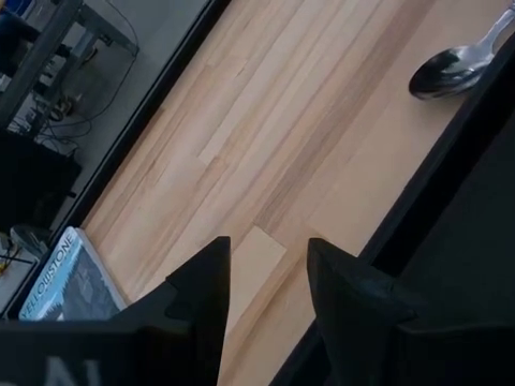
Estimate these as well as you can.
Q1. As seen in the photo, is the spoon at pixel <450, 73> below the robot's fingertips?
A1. Nope.

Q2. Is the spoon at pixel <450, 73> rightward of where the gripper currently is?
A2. yep

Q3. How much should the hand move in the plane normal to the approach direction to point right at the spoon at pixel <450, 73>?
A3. Move 14.0 centimeters right and 5.4 centimeters up.

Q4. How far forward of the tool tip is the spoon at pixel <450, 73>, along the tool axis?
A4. Roughly 16.8 centimeters ahead of the tips.

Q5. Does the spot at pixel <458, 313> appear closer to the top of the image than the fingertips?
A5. Nope.

